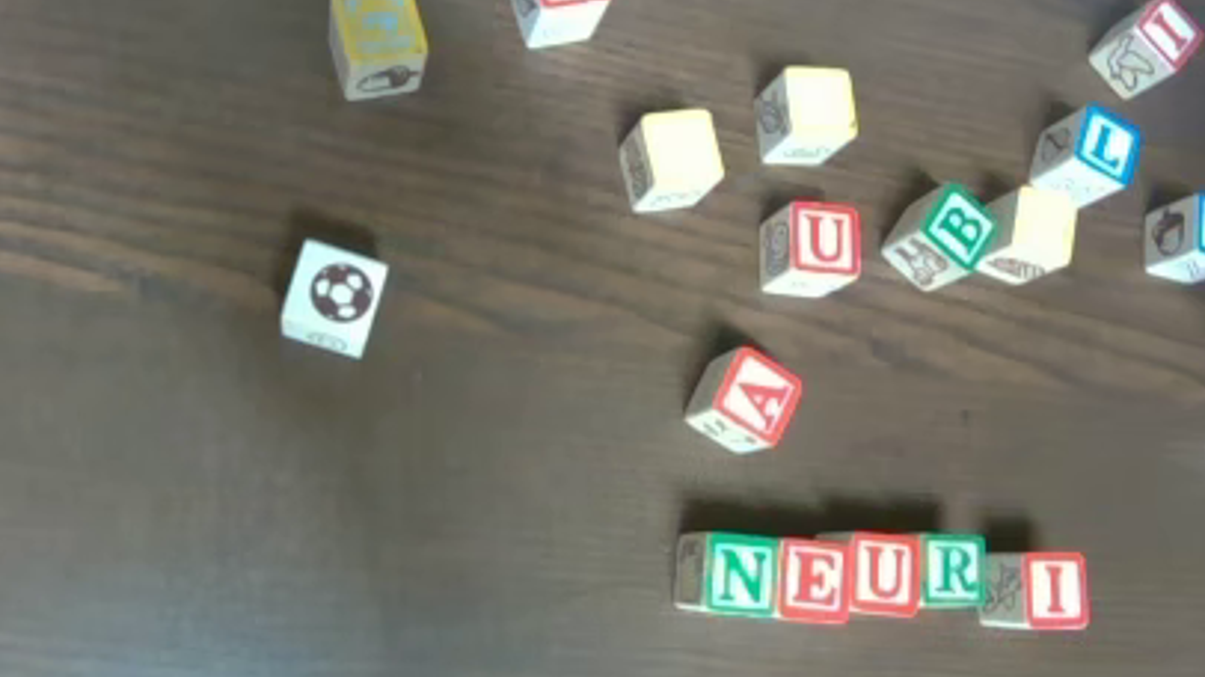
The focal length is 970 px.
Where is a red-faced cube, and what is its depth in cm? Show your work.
Pixel: (814, 230)
Edge pixels: (761, 249), (859, 249)
Size in pixels = 859 - 761 = 98 px
True size: about 3.9 cm
Depth = focal length * true size / size in pixels = 970 * 3.9 / 98 = 38.6 cm
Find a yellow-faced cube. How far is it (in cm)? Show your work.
Pixel: (669, 152)
Edge pixels: (661, 114), (680, 207)
Size in pixels = sqrt((680 - 661)^2 + (207 - 114)^2) = 95 px
True size: about 3.7 cm
Depth = focal length * true size / size in pixels = 970 * 3.7 / 95 = 37.8 cm
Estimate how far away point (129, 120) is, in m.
0.355
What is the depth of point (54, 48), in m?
0.352
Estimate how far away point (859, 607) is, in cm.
36.9
